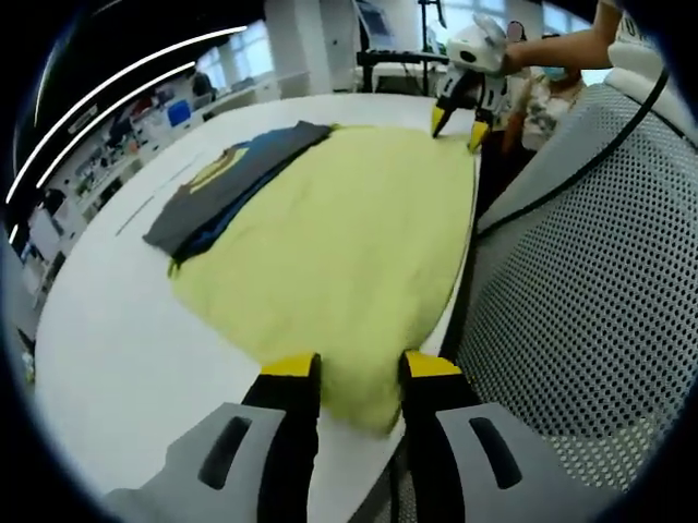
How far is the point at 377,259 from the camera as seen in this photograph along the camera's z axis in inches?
6.91

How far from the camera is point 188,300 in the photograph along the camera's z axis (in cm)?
17.1

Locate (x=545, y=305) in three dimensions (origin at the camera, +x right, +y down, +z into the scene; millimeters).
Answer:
(99, 26, 91)

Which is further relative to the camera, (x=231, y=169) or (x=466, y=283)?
(x=231, y=169)

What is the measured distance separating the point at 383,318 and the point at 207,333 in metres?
0.141

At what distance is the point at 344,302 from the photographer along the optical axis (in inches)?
6.07

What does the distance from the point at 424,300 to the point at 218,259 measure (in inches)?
7.50

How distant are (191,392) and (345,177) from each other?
0.267m

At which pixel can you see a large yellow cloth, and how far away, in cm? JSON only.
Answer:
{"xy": [339, 229], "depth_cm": 20.3}

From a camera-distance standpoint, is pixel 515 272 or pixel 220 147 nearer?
pixel 515 272

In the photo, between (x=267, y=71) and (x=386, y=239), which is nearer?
(x=386, y=239)

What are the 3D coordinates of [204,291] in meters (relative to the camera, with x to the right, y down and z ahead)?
(-0.141, 0.031, 0.176)

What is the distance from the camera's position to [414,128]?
0.348 m

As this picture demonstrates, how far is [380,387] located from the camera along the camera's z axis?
115mm

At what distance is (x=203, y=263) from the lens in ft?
0.638

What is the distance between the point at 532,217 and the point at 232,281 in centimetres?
24.2

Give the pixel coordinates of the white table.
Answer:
[109,326]

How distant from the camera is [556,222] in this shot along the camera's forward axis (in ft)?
0.329

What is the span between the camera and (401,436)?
0.314 feet
